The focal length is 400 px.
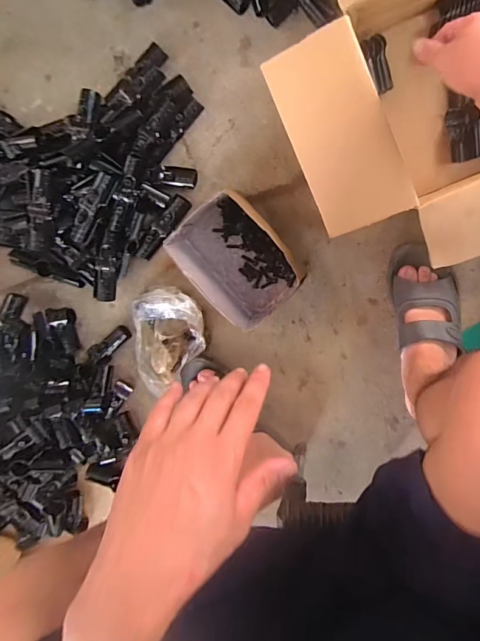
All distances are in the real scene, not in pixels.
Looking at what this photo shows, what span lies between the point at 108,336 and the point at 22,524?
17.36 inches

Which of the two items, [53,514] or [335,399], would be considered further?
[53,514]

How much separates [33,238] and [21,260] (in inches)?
3.82

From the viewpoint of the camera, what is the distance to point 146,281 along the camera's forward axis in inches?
30.07

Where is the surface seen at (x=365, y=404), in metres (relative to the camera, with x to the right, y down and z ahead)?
(0.239, 0.146, 0.739)

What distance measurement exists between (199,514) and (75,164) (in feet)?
1.880

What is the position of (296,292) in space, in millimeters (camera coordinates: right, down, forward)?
(107, -57, 704)

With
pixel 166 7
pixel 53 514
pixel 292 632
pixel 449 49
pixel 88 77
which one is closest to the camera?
pixel 449 49

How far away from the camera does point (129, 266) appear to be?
75.2cm

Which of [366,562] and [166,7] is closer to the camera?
[366,562]

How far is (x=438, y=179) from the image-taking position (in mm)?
578

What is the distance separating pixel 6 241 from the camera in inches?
29.49

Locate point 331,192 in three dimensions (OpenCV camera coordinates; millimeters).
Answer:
(136, -189, 540)

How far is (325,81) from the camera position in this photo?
0.473 m

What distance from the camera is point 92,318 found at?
2.644ft

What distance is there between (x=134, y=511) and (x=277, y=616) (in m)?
0.243

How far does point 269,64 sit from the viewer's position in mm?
490

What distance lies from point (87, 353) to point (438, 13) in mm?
853

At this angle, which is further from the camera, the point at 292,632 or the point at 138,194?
the point at 138,194

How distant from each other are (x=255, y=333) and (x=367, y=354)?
0.207 meters

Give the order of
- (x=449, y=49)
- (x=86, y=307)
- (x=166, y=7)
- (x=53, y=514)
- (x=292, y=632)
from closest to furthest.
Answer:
(x=449, y=49) < (x=292, y=632) < (x=166, y=7) < (x=86, y=307) < (x=53, y=514)

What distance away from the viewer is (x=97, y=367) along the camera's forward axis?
2.696 feet

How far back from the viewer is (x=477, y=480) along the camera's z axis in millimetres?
241
